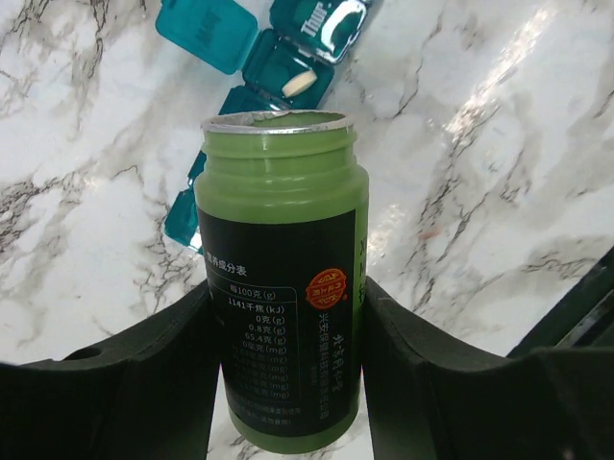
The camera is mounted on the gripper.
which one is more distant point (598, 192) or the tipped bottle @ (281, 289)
point (598, 192)
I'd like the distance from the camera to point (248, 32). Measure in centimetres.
~17.1 centimetres
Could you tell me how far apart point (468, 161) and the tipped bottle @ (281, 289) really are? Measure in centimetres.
~15.4 centimetres
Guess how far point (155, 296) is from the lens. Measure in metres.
~0.231 metres
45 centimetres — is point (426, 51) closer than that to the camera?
yes
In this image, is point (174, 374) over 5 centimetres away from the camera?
yes
